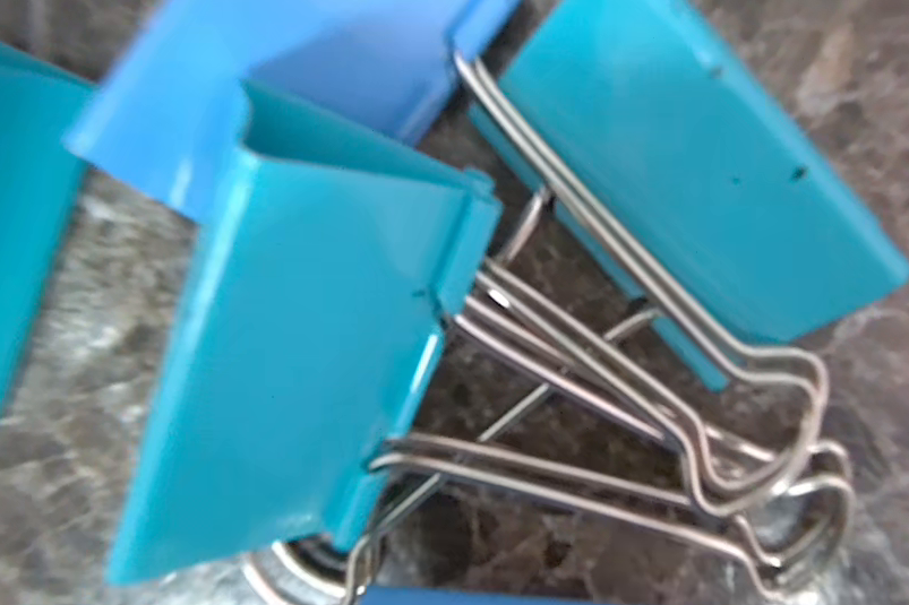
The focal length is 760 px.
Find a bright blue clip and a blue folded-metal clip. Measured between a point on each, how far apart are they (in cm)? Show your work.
Bright blue clip: pixel (339, 253), depth ≈ 8.3 cm
Blue folded-metal clip: pixel (625, 79), depth ≈ 9.2 cm
Difference in the image plane ≈ 3.8 cm
Depth difference = 9.2 - 8.3 = 0.9 cm
Total distance = √(difference in the image plane² + depth difference²) = √(3.8² + 0.9²) = 3.9 cm
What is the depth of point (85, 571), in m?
0.117
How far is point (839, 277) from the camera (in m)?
0.093
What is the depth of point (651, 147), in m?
0.094
